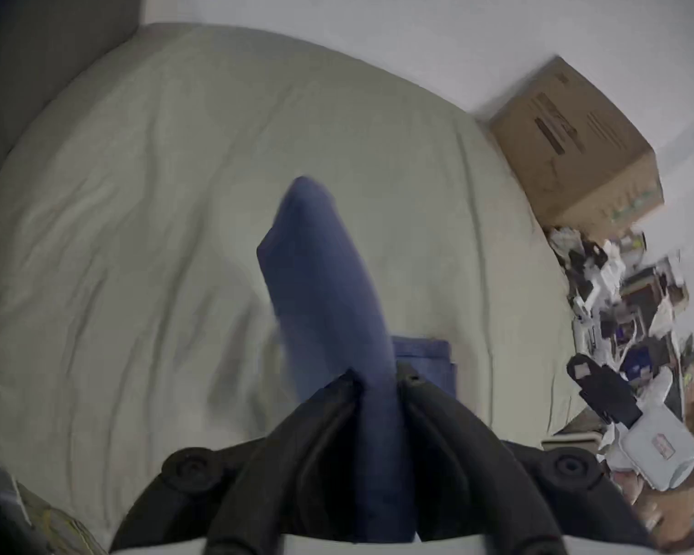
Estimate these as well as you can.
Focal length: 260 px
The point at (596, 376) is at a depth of 7.4 in.
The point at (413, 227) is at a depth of 17.3 in.
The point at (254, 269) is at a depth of 12.1 in.
